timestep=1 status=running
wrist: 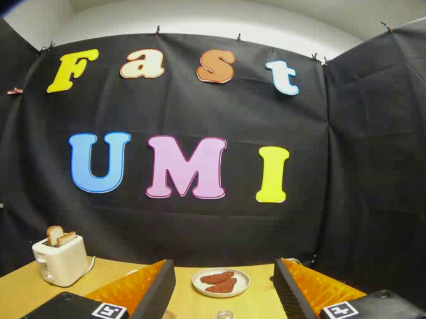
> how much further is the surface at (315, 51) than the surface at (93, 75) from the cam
About 243 millimeters
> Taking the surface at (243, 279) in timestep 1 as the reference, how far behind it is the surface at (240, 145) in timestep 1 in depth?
About 345 millimeters
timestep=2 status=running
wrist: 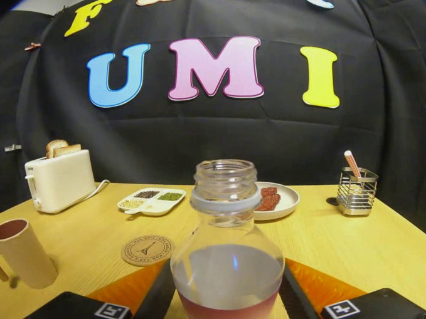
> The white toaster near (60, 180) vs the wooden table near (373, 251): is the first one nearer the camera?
Nope
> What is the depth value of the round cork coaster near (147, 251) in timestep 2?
About 278 millimeters
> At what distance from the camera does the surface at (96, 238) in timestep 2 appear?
About 312 millimeters
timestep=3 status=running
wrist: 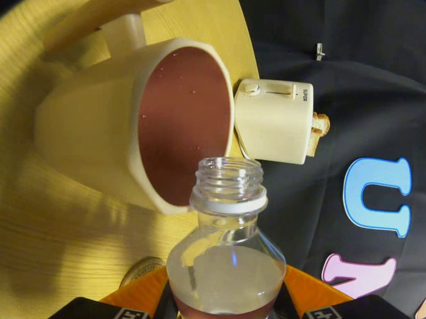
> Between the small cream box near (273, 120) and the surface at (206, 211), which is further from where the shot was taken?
The small cream box near (273, 120)
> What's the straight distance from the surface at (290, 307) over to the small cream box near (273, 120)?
About 347 millimeters
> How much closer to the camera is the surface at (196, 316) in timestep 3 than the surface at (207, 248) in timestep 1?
766 millimeters
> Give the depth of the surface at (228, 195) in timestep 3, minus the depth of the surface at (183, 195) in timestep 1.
-786 millimeters
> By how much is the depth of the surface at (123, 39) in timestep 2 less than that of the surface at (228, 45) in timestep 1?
312 millimeters
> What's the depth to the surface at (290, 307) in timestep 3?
About 68 millimeters
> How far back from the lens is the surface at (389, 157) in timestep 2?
About 630 millimeters
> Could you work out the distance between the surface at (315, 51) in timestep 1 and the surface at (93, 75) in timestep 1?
About 1399 millimeters
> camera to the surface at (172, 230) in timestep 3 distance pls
About 253 millimeters
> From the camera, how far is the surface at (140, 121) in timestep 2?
About 750 millimeters
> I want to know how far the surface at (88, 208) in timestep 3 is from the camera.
About 138 millimeters
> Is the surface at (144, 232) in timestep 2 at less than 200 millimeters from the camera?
Nope
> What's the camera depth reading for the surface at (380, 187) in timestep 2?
About 674 millimeters
